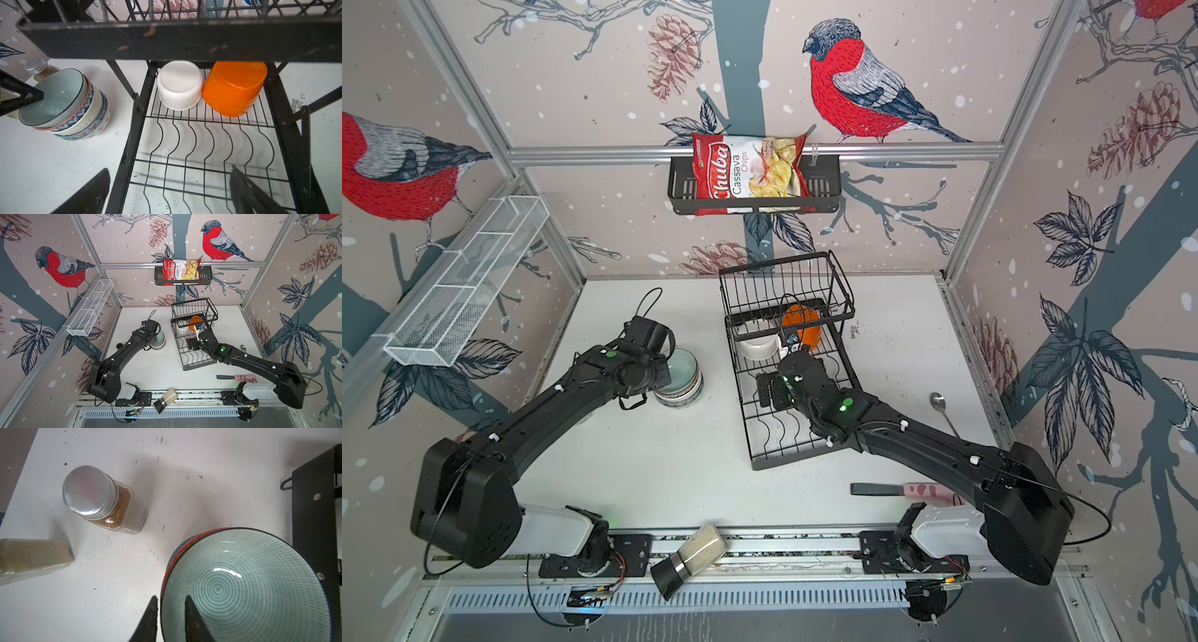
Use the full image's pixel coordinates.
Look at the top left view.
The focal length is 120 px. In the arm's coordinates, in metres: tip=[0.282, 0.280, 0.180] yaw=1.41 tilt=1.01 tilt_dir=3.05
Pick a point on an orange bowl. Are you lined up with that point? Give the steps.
Orange bowl: at (233, 88)
Spot straight below the gripper: (177, 178)
Error right in the image ≈ 0.105 m
Error up in the image ≈ 0.124 m
Image right, in the arm's axes = (cos(yaw), sin(yaw)) = (cos(1.41), sin(1.41)) = (0.160, 0.987)
Image up, in the arm's axes = (-sin(yaw), cos(yaw)) = (-0.987, 0.160)
Move = error right · image right + error up · image up = 0.105 · (0.160, 0.987) + 0.124 · (-0.987, 0.160) = (-0.106, 0.123) m
New position = tip + move = (0.282, 0.280) + (-0.106, 0.123) = (0.176, 0.403) m
Length of the move = √((-0.106)² + 0.123²) = 0.162 m
Lined up (within 0.02 m)? 0.162 ≥ 0.02, so no
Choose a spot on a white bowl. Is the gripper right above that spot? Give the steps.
White bowl: at (179, 85)
Spot straight below the gripper: (177, 178)
Error right in the image ≈ 0.013 m
Error up in the image ≈ 0.156 m
Image right, in the arm's axes = (cos(yaw), sin(yaw)) = (cos(1.41), sin(1.41)) = (0.160, 0.987)
Image up, in the arm's axes = (-sin(yaw), cos(yaw)) = (-0.987, 0.160)
Move = error right · image right + error up · image up = 0.013 · (0.160, 0.987) + 0.156 · (-0.987, 0.160) = (-0.152, 0.038) m
New position = tip + move = (0.282, 0.280) + (-0.152, 0.038) = (0.130, 0.318) m
Length of the move = √((-0.152)² + 0.038²) = 0.157 m
Lined up (within 0.02 m)? 0.157 ≥ 0.02, so no
